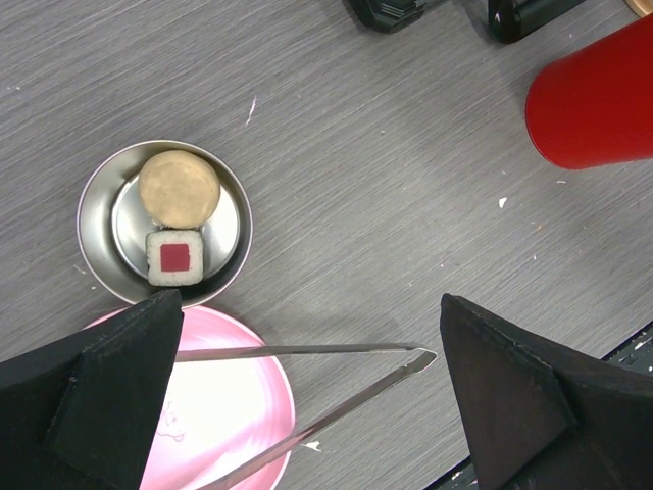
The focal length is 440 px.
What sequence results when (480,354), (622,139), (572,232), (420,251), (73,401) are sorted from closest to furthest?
(73,401) → (480,354) → (622,139) → (420,251) → (572,232)

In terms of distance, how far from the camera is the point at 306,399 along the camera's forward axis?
38.5cm

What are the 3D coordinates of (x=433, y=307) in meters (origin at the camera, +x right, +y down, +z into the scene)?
(0.097, 0.057, 0.404)

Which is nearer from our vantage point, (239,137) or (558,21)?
(239,137)

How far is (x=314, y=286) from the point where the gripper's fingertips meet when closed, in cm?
23.3

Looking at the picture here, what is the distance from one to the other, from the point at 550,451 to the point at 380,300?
0.314 meters

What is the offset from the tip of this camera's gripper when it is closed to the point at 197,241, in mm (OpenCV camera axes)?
(-92, -21, 181)

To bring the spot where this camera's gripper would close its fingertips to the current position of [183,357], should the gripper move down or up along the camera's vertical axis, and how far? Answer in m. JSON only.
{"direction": "down", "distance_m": 0.071}

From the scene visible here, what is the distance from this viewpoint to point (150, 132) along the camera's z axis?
13.71 inches

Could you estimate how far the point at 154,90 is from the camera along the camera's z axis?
1.139 ft

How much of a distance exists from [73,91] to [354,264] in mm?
264

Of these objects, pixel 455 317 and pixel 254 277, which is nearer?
pixel 455 317

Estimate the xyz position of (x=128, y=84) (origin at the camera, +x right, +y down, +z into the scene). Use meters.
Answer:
(-0.157, -0.127, 0.343)

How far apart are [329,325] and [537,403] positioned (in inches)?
12.04

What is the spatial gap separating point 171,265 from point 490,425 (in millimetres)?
271

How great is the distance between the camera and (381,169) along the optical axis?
38.8cm

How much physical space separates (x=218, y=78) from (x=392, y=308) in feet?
0.805

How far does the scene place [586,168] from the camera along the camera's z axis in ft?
1.407

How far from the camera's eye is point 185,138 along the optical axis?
1.160ft

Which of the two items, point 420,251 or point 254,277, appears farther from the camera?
point 420,251

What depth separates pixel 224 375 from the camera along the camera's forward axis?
0.362m

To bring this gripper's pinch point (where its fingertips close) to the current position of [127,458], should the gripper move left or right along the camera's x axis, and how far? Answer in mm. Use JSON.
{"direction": "left", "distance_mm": 43}

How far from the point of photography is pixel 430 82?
15.45 inches

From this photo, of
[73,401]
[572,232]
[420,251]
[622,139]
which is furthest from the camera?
[572,232]

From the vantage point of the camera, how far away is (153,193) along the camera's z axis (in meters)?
0.313

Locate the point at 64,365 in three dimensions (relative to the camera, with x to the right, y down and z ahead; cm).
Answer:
(-5.0, 2.3, 8.2)

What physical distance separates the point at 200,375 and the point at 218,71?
24.8 cm
